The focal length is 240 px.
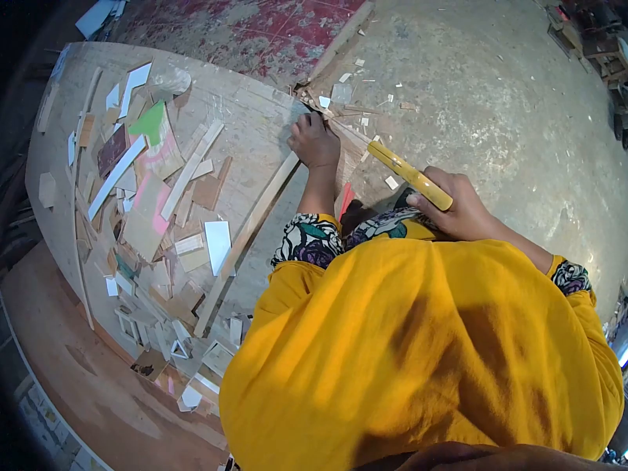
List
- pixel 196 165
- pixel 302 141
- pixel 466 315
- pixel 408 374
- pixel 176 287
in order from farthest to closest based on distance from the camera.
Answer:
pixel 176 287
pixel 196 165
pixel 302 141
pixel 466 315
pixel 408 374

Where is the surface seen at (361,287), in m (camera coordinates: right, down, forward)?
(0.045, 0.050, 0.226)

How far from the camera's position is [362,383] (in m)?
0.15

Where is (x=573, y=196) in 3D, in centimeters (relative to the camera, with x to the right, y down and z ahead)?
(188.6, -32.9, 97.1)

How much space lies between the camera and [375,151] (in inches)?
12.14

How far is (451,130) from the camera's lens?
1.04 metres

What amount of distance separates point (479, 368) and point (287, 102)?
0.56 m

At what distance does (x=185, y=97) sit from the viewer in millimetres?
495

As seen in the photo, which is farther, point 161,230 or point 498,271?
point 161,230

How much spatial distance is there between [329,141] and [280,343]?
369 millimetres

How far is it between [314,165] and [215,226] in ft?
0.93

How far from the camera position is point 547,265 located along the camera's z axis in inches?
8.58

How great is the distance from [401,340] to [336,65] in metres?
1.32

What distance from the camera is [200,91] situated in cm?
48.7

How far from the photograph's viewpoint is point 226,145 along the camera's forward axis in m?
0.51

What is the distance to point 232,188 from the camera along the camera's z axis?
1.753 feet

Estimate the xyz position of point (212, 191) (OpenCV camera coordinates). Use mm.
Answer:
(-246, -105, 536)

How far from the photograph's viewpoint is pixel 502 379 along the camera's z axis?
0.11 meters

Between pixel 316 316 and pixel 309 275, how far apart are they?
0.356 feet

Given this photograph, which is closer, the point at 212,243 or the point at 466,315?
the point at 466,315

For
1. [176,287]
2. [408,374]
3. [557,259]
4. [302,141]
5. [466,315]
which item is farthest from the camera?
[176,287]

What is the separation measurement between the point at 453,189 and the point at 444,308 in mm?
142

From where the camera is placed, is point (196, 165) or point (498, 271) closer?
point (498, 271)
